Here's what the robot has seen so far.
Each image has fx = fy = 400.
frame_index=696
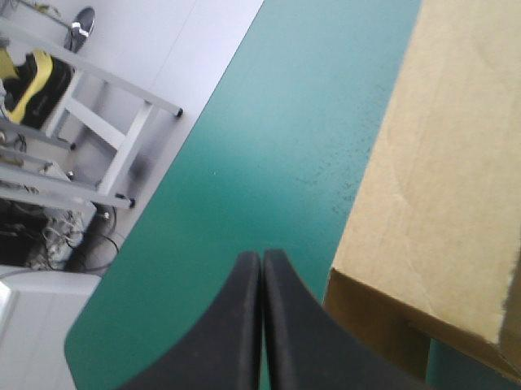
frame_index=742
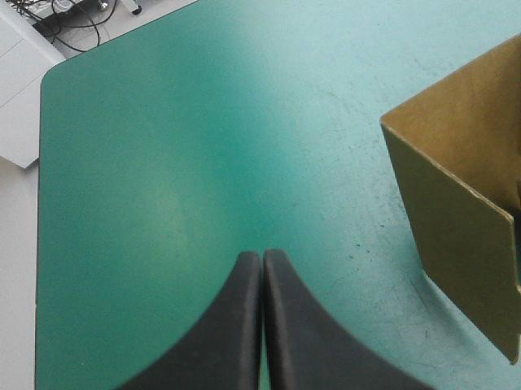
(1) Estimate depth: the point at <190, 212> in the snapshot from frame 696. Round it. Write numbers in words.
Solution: sixty-four centimetres
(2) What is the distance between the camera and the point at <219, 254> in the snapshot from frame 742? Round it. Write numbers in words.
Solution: forty-three centimetres
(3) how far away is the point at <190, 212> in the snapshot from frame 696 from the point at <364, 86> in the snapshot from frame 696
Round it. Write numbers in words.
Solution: thirty-two centimetres
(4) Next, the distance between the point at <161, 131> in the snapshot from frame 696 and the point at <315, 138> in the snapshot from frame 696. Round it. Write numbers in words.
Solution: one hundred ninety centimetres
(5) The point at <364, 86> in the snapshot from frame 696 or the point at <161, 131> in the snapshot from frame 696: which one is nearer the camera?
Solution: the point at <364, 86> in the snapshot from frame 696
